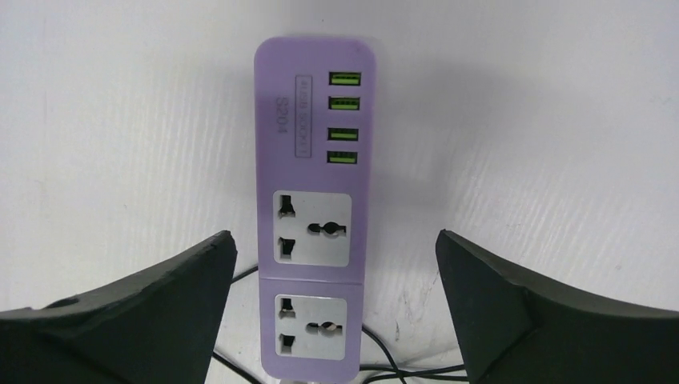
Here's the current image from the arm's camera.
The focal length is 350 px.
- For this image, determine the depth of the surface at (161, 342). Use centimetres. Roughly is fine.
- about 9 centimetres
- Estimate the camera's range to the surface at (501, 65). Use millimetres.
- about 156 millimetres
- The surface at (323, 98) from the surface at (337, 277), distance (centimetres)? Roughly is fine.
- about 8 centimetres
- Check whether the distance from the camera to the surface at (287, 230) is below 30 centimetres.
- yes
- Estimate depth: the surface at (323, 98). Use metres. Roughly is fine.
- about 0.14 metres
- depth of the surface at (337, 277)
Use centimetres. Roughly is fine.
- about 16 centimetres
